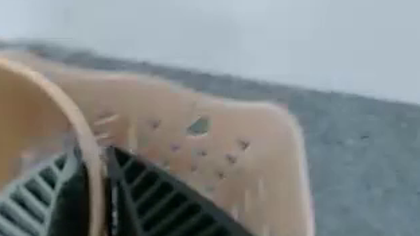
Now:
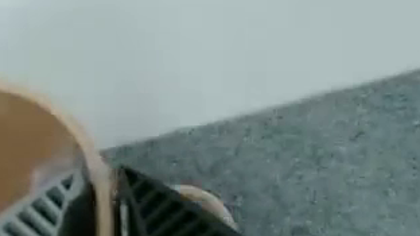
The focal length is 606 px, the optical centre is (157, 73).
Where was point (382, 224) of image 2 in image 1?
[362, 204]
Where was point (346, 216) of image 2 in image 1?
[337, 188]
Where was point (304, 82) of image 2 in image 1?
[339, 80]
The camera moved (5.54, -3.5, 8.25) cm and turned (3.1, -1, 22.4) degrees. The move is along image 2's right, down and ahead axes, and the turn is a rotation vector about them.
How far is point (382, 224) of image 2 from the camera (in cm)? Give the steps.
Match in image 1: (362, 204)
Lens distortion: small
Corrected for the turn = (362, 204) rotated by (-3.1, 1, -22.4) degrees = (417, 147)
Disparity in y = 147 − 224 = -77 px
Pixels from centre = 147 − 73 = 74 px
Depth = (focal length × move down − pixels from centre × move ahead) / disparity = (606 × (-3.5) − 74 × 8.25) / (-77) = (-2121 − 610.5) / (-77) = -2731.5 / (-77) = 35.5 cm
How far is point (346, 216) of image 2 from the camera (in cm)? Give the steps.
Match in image 1: (337, 188)
Lens distortion: small
Corrected for the turn = (337, 188) rotated by (-3.1, 1, -22.4) degrees = (387, 141)
Disparity in y = 141 − 216 = -75 px
Pixels from centre = 141 − 73 = 68 px
Depth = (focal length × move down − pixels from centre × move ahead) / disparity = (606 × (-3.5) − 68 × 8.25) / (-75) = (-2121 − 561) / (-75) = -2682 / (-75) = 35.8 cm
